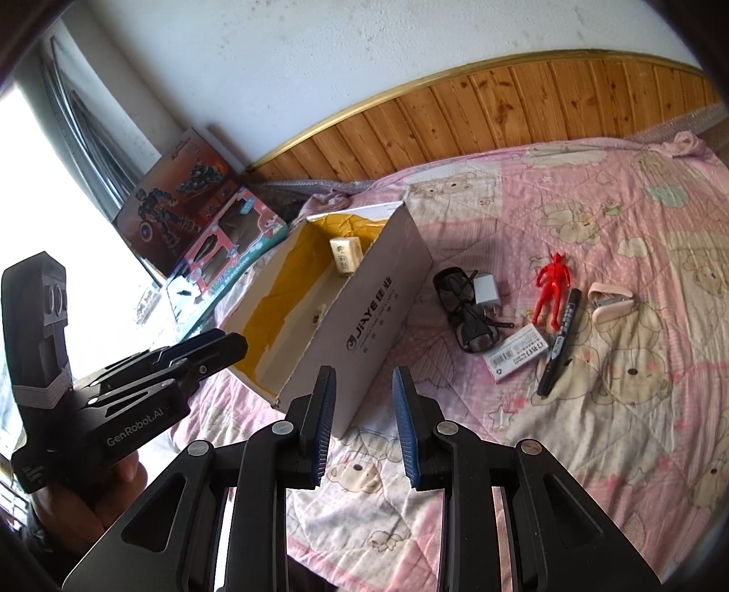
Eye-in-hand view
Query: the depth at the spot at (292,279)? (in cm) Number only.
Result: 51.0
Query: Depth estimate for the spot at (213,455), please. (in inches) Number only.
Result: 2.6
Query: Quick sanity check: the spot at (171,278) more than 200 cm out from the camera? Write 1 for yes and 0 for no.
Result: 0
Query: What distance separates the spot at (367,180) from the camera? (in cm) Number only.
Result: 75.6
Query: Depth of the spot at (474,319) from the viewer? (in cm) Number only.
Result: 31.0
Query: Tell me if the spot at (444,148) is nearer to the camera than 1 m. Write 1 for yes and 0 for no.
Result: 1
